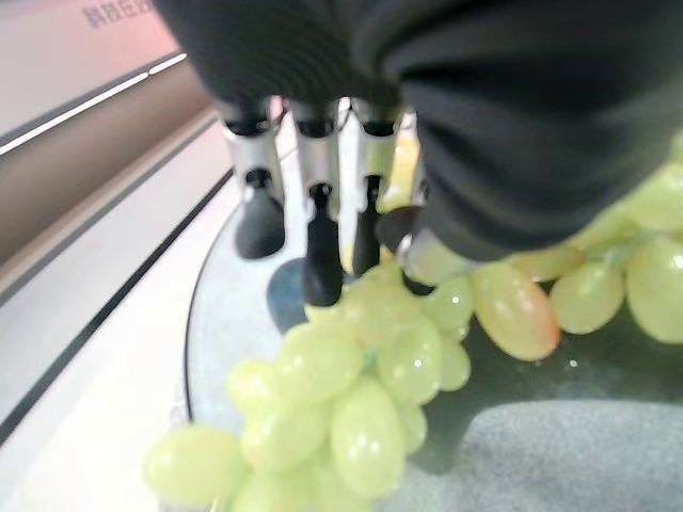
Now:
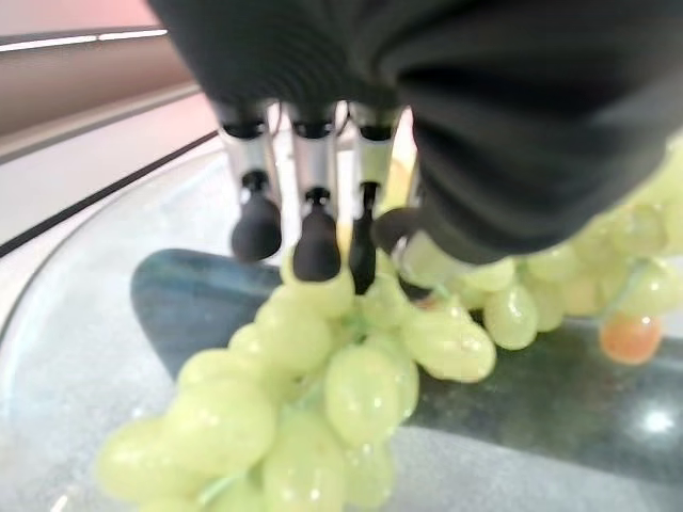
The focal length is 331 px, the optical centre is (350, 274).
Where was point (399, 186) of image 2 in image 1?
hidden
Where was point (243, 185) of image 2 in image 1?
on the gripper
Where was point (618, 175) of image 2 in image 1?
on the gripper
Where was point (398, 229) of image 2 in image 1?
on the gripper
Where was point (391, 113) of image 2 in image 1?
on the gripper
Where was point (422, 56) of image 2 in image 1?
on the gripper
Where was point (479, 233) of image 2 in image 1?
on the gripper
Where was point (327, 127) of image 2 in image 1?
on the gripper
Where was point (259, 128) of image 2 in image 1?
on the gripper
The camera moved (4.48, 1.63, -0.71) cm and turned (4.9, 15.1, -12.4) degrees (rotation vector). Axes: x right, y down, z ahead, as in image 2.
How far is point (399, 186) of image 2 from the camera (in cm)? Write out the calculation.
Match in image 1: hidden, so can't triangulate
Depth ≈ 15.4 cm
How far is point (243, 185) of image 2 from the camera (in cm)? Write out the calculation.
Match in image 1: it moves with the camera, so can't triangulate
Depth ≈ 10.4 cm
